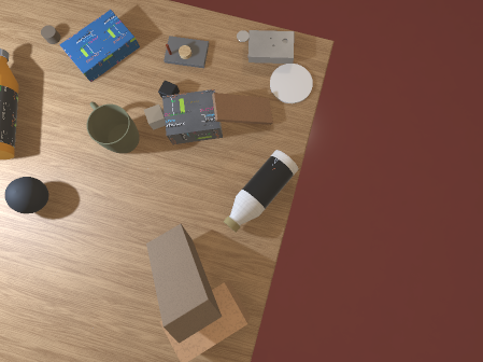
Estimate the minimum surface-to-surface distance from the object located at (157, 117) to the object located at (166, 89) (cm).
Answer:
2
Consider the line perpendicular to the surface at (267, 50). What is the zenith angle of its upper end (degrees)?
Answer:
1
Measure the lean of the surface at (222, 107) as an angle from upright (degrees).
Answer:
64
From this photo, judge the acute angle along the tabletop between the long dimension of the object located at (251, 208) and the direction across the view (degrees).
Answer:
49
